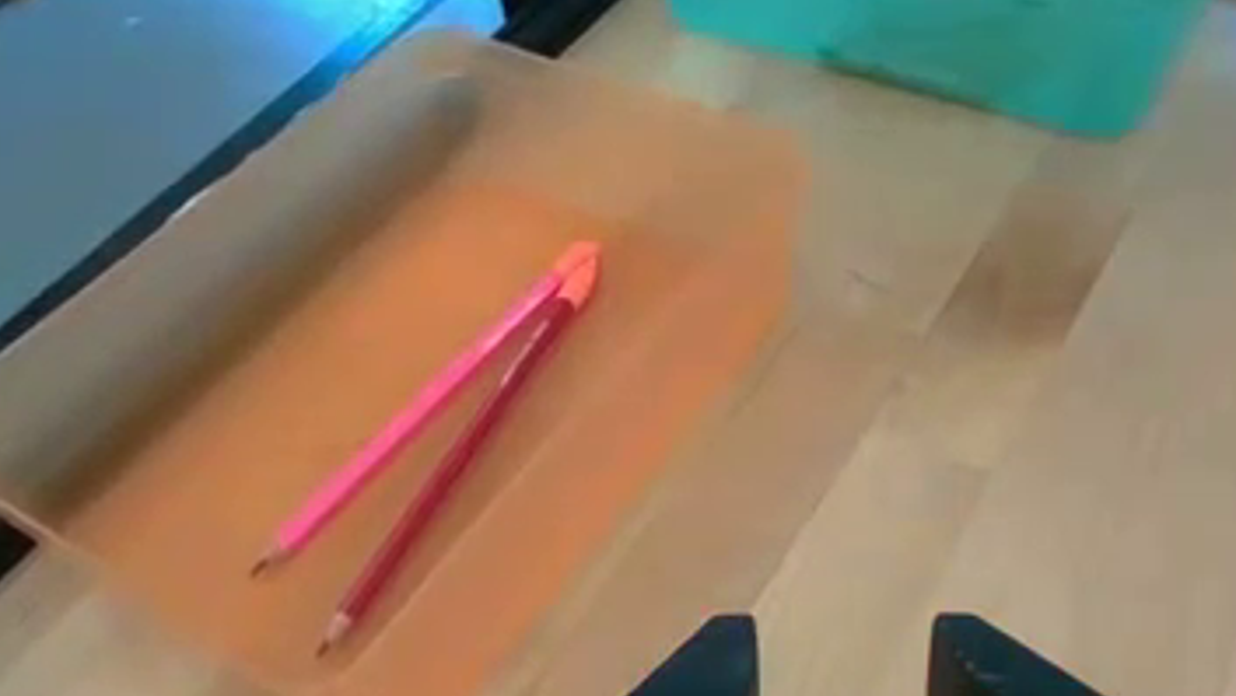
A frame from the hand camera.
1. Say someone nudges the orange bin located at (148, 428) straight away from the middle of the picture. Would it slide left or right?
left
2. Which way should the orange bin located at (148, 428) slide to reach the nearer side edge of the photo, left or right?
left
